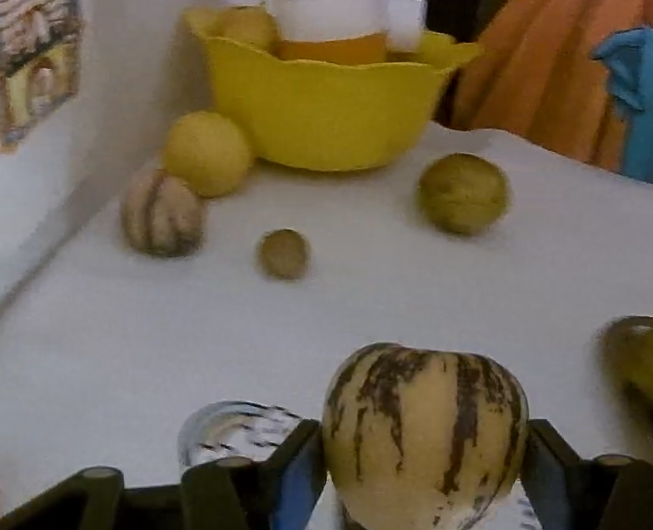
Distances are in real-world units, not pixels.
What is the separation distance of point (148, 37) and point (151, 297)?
190 millimetres

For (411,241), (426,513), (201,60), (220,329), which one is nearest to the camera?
(426,513)

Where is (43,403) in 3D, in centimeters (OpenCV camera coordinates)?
(-12.4, 5.8, 24.4)

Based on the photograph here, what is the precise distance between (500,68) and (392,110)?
1.356 feet

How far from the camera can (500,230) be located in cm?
41.8

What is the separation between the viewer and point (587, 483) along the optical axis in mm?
104

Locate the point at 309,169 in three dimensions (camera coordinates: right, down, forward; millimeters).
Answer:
(-13, -68, 439)

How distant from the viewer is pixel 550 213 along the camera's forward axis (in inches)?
17.81

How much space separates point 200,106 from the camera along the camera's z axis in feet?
1.685

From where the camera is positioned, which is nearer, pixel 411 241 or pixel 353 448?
pixel 353 448

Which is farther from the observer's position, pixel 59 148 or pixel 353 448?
pixel 59 148

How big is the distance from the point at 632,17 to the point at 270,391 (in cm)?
67.9

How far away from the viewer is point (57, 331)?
11.16 inches

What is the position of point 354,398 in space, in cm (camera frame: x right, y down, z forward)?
(0.6, 3.1, 14.0)

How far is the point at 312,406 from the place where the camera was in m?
0.265

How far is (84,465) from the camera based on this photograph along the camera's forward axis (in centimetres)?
22.2

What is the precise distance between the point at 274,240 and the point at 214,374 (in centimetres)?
9.1

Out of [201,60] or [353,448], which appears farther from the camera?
[201,60]

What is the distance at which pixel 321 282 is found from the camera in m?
0.344

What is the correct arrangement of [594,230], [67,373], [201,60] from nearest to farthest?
[67,373] < [594,230] < [201,60]

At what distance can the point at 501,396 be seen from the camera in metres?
0.136

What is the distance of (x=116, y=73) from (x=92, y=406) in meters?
0.212

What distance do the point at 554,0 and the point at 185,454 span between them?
69.2 centimetres
